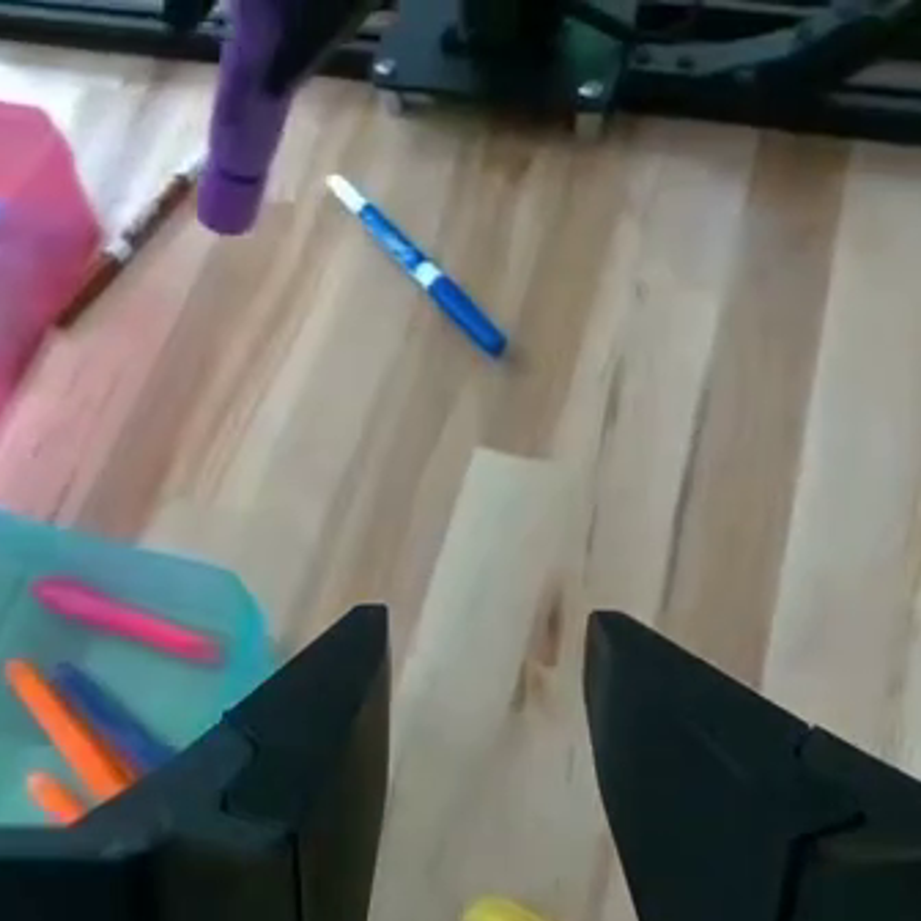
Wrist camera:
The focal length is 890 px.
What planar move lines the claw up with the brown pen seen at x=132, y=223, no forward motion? Left 16.1 centimetres / up 3.4 centimetres.
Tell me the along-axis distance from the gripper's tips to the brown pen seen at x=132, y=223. 37.9 centimetres.
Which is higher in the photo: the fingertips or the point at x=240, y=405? The point at x=240, y=405.
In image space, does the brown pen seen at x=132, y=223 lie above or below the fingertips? Above.
